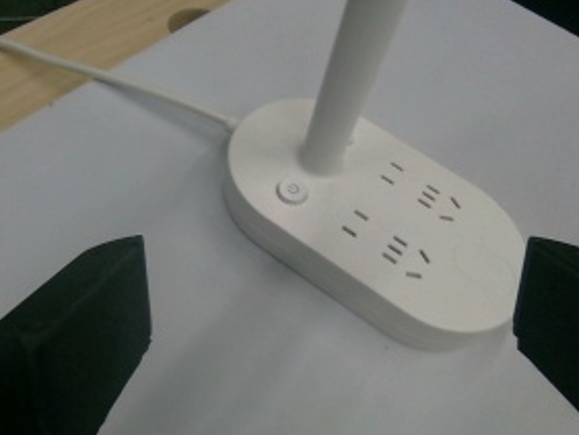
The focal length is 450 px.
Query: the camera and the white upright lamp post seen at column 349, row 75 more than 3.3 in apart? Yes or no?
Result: yes
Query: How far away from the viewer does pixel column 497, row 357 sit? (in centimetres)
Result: Pixel column 497, row 357 sits about 23.8 cm away.
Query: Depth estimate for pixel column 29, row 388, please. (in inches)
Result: Maybe 2.4 in.
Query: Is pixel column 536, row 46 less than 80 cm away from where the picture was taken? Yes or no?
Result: yes
